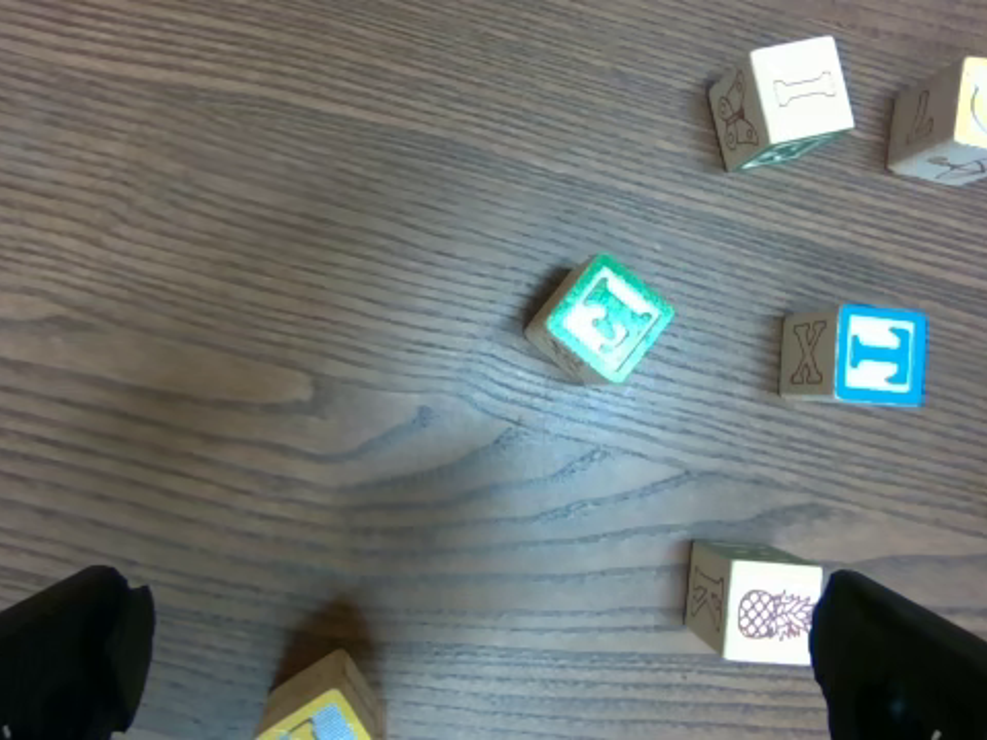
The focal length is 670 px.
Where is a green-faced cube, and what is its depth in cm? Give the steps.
Position in the image: (601, 321)
Edge pixels: (564, 367), (637, 277)
Size in the image = √((637 − 564)² + (367 − 277)²) = 116 px
Physical size ≈ 3.5 cm
Depth = focal length × physical size / size in the image = 670 × 3.5 / 116 = 20.2 cm
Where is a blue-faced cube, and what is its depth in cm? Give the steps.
Position in the image: (852, 346)
Edge pixels: (850, 402), (857, 304)
Size in the image = √((857 − 850)² + (402 − 304)²) = 98 px
Physical size ≈ 3.1 cm
Depth = focal length × physical size / size in the image = 670 × 3.1 / 98 = 21.2 cm
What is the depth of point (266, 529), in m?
0.219
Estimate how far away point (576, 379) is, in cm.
22.5
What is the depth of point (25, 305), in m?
0.214
